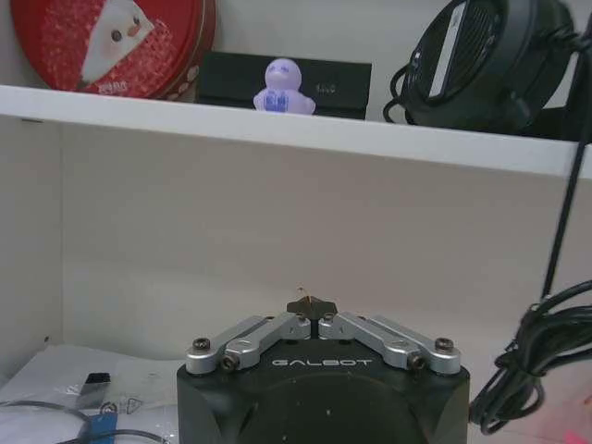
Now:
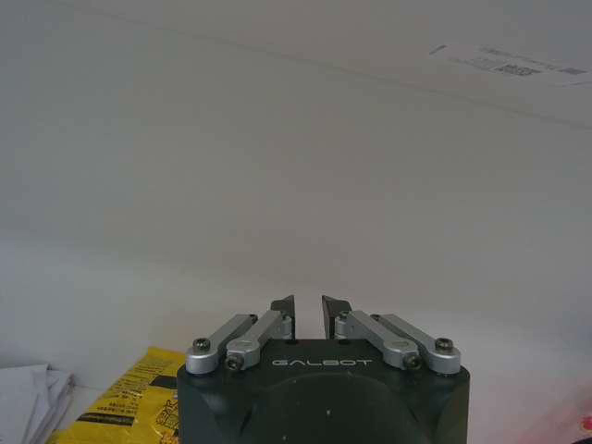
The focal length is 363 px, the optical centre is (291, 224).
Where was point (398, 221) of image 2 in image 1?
[428, 251]
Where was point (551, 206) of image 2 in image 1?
[547, 234]
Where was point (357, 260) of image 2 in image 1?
[402, 281]
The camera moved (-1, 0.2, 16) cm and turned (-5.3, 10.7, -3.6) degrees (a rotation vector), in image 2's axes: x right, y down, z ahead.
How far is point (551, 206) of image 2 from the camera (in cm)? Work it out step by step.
Same point in image 1: (547, 234)
Lens distortion: small
With the camera's turn undone = (547, 234) rotated by (5.3, -10.7, 3.6) degrees = (456, 213)
Shift in x = 456 − 551 = -95 px
Pixels from centre = 456 − 291 = 165 px
Depth = (focal length × move right − pixels from centre × move ahead) ÷ shift = (363 × (-1) − 165 × 16) ÷ (-95) = (-363 − 2640) ÷ (-95) = -3003 ÷ (-95) = 31.6 cm
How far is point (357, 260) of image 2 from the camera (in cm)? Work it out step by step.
Same point in image 1: (402, 281)
Lens distortion: small
With the camera's turn undone = (402, 281) rotated by (5.3, -10.7, 3.6) degrees = (328, 250)
Shift in x = 328 − 357 = -29 px
Pixels from centre = 328 − 291 = 37 px
Depth = (focal length × move right − pixels from centre × move ahead) ÷ shift = (363 × (-1) − 37 × 16) ÷ (-29) = (-363 − 592) ÷ (-29) = -955 ÷ (-29) = 32.9 cm
